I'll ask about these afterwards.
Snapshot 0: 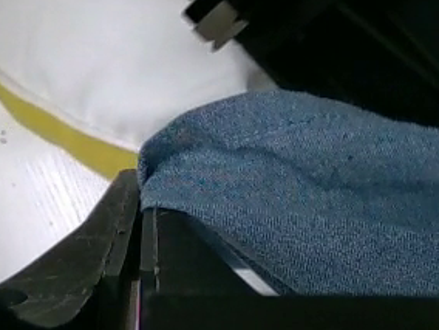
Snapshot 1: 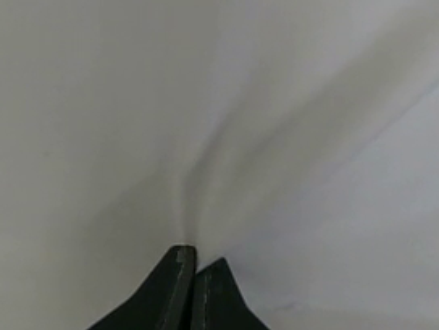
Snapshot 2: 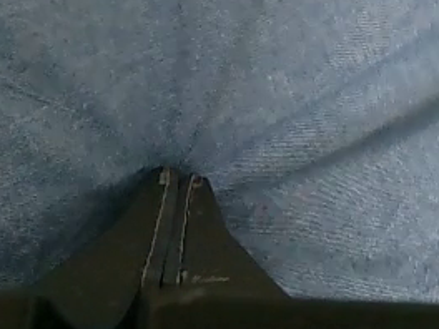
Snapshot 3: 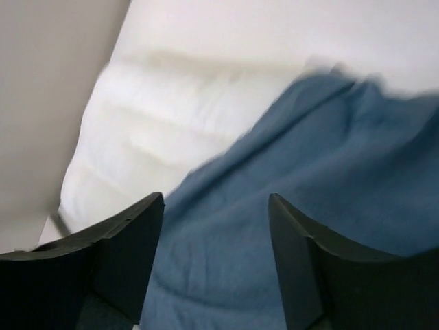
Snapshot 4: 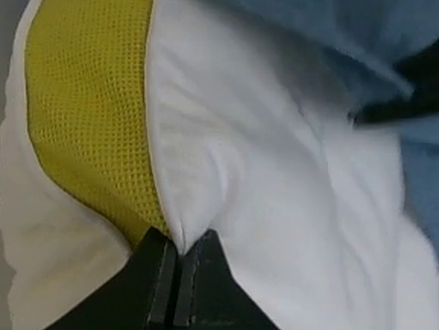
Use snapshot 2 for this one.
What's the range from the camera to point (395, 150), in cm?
Roughly 16.3 cm from the viewpoint.

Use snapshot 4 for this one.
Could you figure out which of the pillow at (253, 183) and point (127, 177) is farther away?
I'd go with the pillow at (253, 183).

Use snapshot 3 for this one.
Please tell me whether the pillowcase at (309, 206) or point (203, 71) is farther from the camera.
My answer is point (203, 71).

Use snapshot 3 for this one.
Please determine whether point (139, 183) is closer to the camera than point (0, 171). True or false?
True.

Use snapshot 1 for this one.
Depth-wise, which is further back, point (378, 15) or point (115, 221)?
Point (115, 221) is the more distant one.

